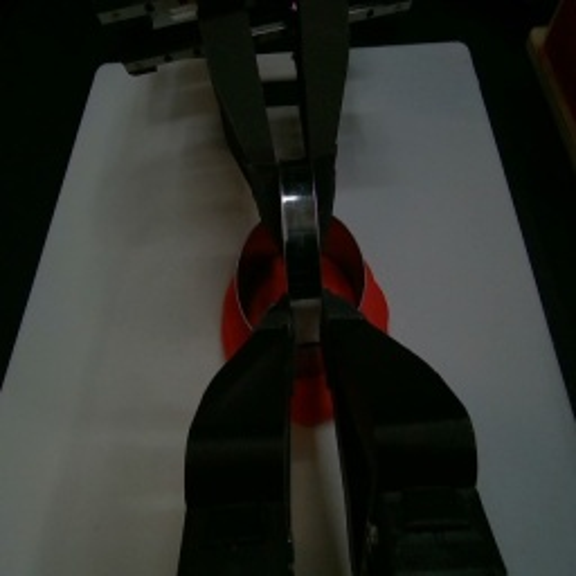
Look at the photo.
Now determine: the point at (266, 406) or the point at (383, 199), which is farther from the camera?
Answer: point at (383, 199)
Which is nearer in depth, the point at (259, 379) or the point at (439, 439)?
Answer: point at (439, 439)
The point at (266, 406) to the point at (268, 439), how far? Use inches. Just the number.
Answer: 0.4
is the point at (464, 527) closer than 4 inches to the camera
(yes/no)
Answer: yes
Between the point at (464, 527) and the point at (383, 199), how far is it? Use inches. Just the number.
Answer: 7.4
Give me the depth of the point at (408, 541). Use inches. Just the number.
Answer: 2.5
